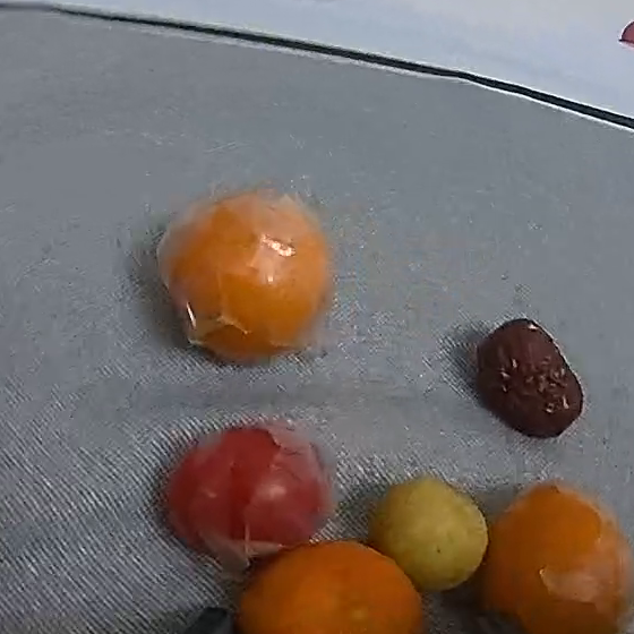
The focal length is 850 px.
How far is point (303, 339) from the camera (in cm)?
19.8
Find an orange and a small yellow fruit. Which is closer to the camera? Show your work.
Orange: at (332, 616), depth ≈ 15.6 cm
Small yellow fruit: at (427, 524), depth ≈ 18.1 cm
Depths: 15.6 < 18.1
Closer to the camera: orange
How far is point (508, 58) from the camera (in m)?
0.304
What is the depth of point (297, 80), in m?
0.264
